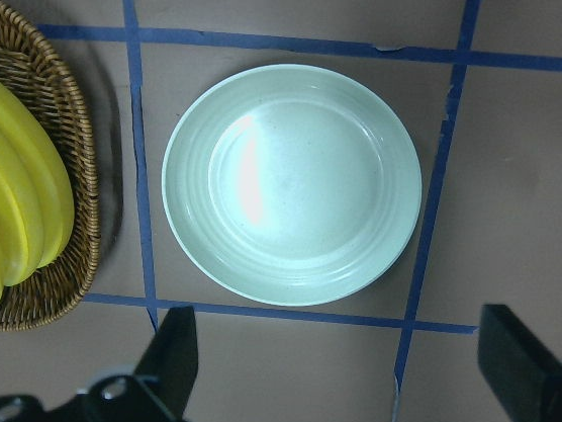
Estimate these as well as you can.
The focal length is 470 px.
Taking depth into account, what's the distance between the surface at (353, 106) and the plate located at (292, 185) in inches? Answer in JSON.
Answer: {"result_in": 3.1}
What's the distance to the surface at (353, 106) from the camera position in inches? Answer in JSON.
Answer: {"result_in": 13.3}
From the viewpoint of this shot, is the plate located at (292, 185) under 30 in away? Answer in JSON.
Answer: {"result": true}
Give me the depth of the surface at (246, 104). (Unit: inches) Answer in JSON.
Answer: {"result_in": 13.6}
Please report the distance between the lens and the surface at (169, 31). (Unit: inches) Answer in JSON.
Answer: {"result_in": 13.4}
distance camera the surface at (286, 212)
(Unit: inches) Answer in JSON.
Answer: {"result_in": 15.2}
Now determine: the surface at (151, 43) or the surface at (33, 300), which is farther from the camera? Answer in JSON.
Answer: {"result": "surface at (33, 300)"}
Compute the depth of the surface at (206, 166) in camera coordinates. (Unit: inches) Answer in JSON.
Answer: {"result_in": 14.6}
